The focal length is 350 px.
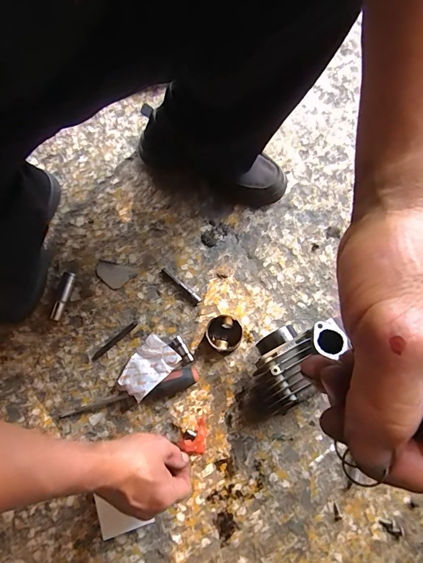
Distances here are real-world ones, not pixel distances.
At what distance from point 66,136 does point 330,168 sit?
47.9 centimetres

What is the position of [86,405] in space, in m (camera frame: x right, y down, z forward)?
(-0.177, 0.176, 0.497)

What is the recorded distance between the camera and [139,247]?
1.893 ft

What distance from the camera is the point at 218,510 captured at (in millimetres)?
459

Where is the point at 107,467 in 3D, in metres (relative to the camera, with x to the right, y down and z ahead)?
(-0.101, 0.182, 0.343)

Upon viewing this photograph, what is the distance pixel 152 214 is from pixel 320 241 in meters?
0.285

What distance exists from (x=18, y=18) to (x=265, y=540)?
620 mm

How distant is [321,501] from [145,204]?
0.514 m

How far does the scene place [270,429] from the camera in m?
0.493

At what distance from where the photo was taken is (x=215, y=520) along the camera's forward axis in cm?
45.6

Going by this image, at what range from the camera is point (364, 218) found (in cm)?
15.7

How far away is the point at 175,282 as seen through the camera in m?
0.555

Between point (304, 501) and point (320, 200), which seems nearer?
point (304, 501)

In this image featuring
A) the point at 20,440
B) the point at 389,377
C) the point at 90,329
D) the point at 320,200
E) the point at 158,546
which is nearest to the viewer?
the point at 389,377

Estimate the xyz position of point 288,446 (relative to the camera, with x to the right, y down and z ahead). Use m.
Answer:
(0.106, 0.229, 0.486)

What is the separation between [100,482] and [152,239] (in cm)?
35.8

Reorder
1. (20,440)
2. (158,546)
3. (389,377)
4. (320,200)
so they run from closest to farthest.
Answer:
(389,377) → (20,440) → (158,546) → (320,200)

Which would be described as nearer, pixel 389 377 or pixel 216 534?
pixel 389 377

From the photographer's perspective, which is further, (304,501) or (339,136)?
(339,136)

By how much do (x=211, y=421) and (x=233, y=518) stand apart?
0.397 ft

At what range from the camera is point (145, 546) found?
1.459 feet

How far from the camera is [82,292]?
21.65 inches

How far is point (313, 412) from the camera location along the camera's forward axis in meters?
0.498
